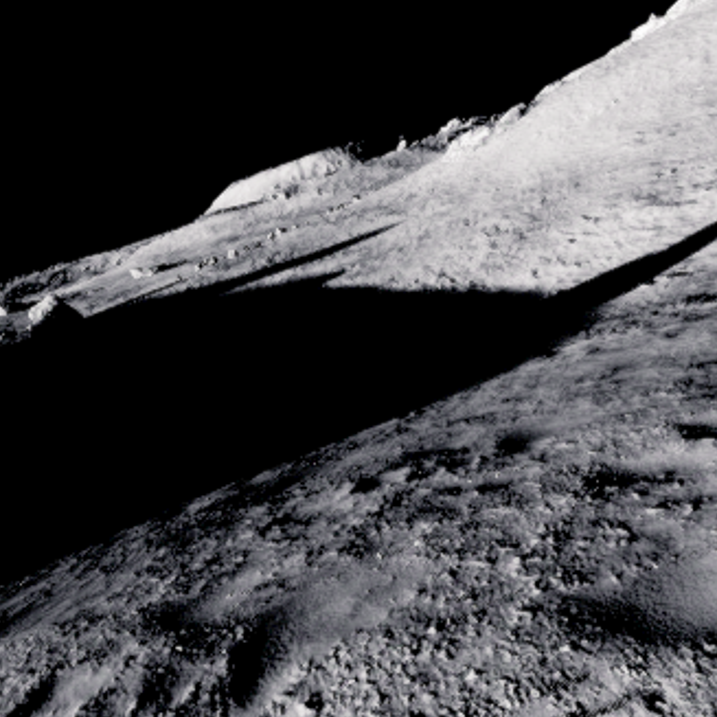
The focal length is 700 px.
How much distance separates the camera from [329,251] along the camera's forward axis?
75508 millimetres

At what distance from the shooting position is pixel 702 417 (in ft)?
20.5

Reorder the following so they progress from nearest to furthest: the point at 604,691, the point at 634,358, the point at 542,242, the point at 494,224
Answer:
the point at 604,691 → the point at 634,358 → the point at 542,242 → the point at 494,224

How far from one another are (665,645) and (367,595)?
7.95 feet

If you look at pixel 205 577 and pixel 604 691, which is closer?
pixel 604 691

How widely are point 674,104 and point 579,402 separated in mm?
59677

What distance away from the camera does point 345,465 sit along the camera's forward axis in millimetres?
10697

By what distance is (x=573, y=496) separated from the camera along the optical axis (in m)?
5.64

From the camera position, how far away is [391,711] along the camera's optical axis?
362cm

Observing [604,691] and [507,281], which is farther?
[507,281]

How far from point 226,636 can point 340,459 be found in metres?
6.34

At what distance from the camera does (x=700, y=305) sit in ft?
53.0

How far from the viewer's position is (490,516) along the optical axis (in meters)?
5.89

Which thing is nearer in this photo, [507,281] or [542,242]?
[507,281]

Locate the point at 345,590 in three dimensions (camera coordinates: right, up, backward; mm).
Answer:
(-77, -1786, -5383)

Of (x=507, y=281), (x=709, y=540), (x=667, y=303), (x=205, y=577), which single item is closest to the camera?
(x=709, y=540)

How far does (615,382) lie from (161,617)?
6799 millimetres

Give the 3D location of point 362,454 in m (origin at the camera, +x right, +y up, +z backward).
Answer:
(0.12, -1.56, -11.28)

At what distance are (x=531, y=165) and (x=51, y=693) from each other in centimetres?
6921

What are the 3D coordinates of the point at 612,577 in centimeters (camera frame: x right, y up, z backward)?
(154, -132, -404)

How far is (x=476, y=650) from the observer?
12.5 feet

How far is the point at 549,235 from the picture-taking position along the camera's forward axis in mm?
42293

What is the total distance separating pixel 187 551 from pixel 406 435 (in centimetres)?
457
